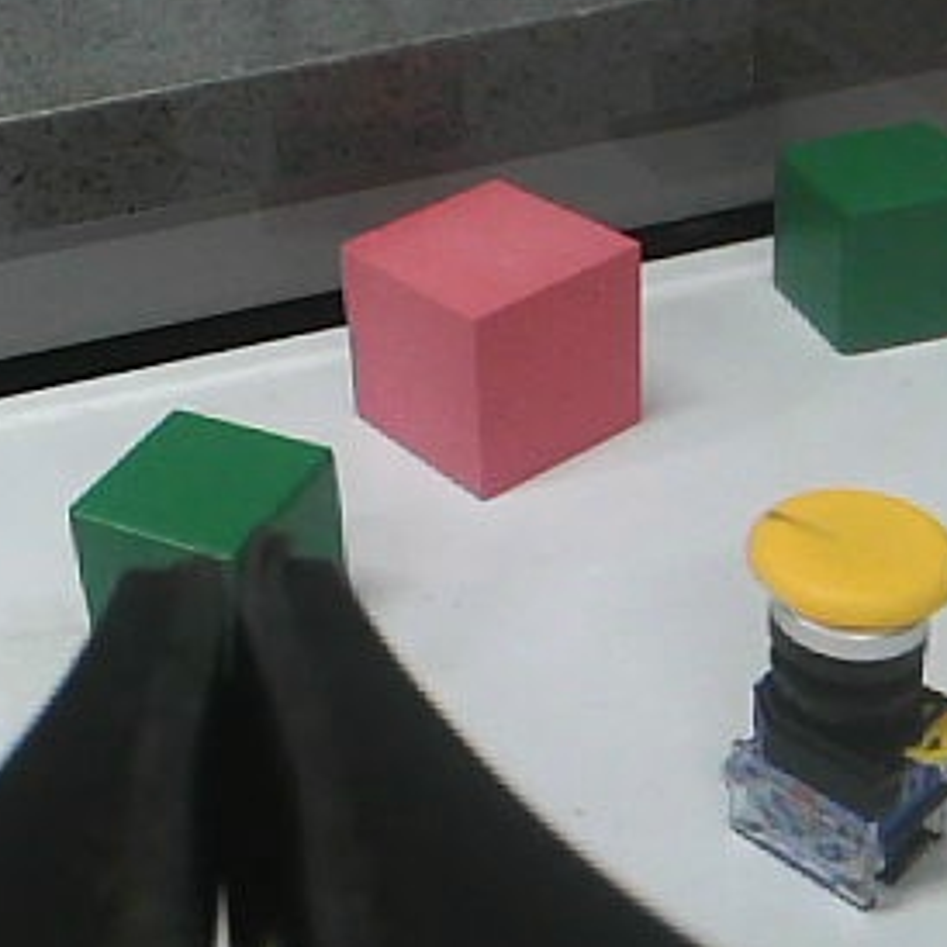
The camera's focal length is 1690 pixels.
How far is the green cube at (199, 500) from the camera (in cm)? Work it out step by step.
True size ≈ 6.5 cm
Edges: (71, 532), (333, 469)
Size in pixels = √((333 − 71)² + (532 − 469)²) = 269 px
Distance = focal length × true size ÷ size in pixels = 1690 × 6.5 ÷ 269 = 40.8 cm
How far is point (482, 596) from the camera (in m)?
0.438
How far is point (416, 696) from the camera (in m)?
0.098
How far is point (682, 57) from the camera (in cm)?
53.1
